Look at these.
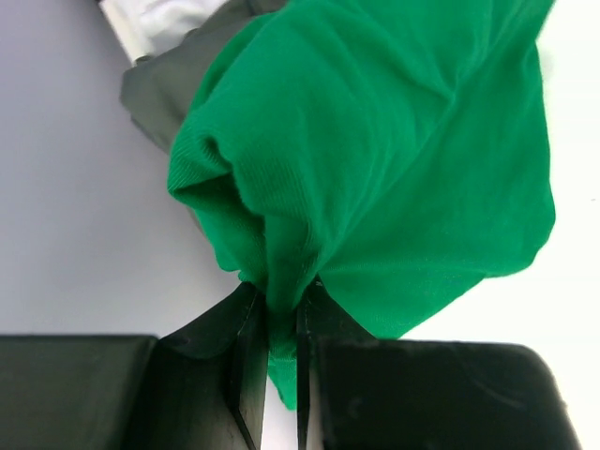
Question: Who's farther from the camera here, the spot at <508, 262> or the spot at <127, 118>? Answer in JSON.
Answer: {"estimate": "spot at <127, 118>"}

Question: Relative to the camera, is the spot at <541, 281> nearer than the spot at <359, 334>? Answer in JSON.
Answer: {"estimate": false}

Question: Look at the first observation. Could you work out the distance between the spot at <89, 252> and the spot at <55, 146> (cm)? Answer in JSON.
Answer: {"estimate_cm": 8.6}

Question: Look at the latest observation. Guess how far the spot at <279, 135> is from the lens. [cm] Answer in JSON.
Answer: {"estimate_cm": 9.9}

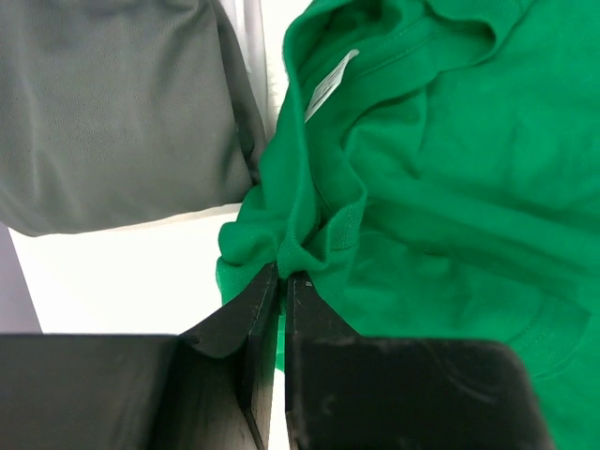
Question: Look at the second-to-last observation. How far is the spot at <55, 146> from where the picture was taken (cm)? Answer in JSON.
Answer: {"estimate_cm": 27.9}

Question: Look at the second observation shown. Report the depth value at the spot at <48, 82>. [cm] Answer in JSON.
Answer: {"estimate_cm": 17.0}

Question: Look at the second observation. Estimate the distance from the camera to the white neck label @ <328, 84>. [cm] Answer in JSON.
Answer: {"estimate_cm": 19.2}

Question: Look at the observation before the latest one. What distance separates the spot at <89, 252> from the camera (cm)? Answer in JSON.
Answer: {"estimate_cm": 28.2}

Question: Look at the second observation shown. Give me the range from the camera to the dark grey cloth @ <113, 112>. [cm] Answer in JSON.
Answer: {"estimate_cm": 16.5}

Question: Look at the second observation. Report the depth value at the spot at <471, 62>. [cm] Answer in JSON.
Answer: {"estimate_cm": 18.9}

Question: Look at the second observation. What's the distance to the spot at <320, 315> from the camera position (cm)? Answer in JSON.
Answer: {"estimate_cm": 9.2}

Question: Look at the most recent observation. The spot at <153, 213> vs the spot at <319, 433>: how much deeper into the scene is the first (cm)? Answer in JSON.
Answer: {"estimate_cm": 16.8}

